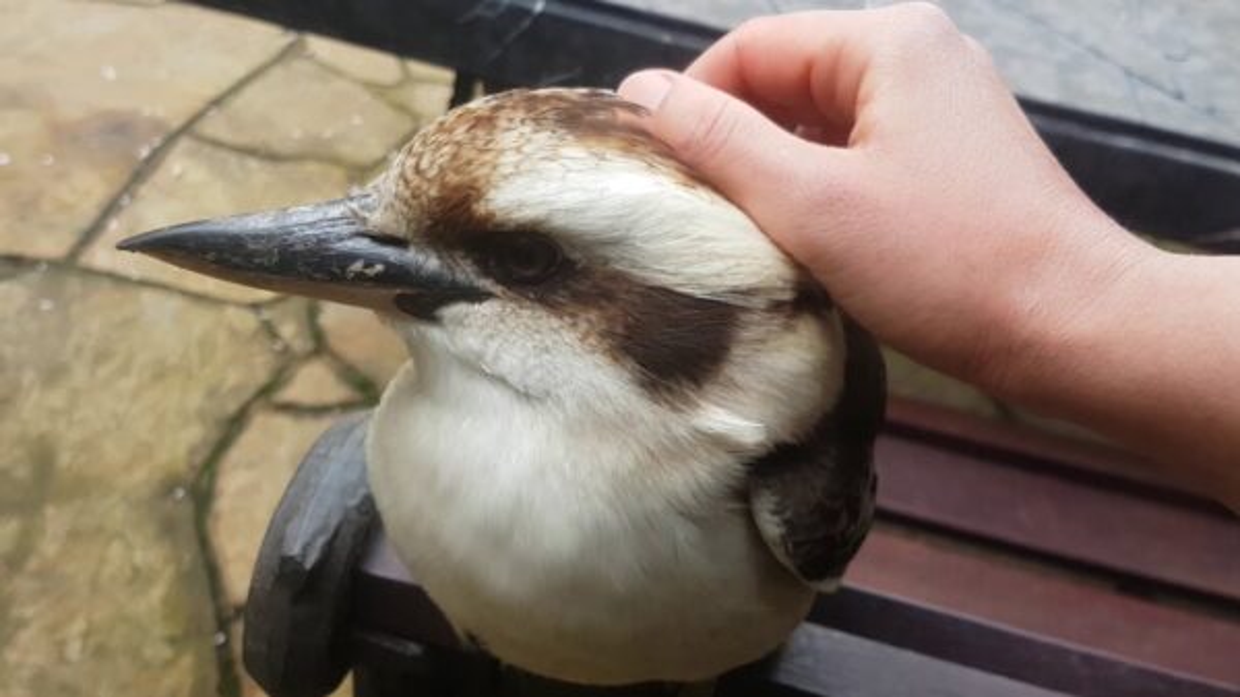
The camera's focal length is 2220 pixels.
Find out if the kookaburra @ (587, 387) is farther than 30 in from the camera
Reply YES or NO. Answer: NO
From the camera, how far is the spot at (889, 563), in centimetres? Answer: 77.2 cm
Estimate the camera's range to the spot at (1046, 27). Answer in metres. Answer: 0.756 m
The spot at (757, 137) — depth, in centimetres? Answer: 53.0 cm
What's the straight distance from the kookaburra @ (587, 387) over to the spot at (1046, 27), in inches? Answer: 11.4 in
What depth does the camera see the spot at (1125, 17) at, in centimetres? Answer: 76.3 cm
